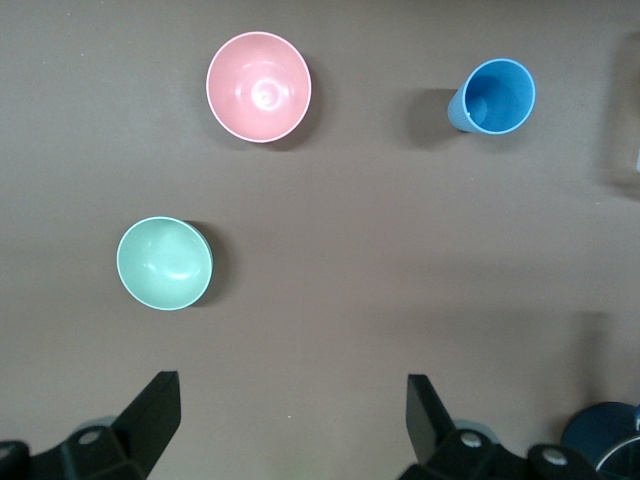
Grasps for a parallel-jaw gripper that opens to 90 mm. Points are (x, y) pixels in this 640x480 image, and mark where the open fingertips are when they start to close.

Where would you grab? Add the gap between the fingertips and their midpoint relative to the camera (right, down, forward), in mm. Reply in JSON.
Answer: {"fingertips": [[171, 312], [175, 267]], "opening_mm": 71, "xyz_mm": [-223, 73, 579]}

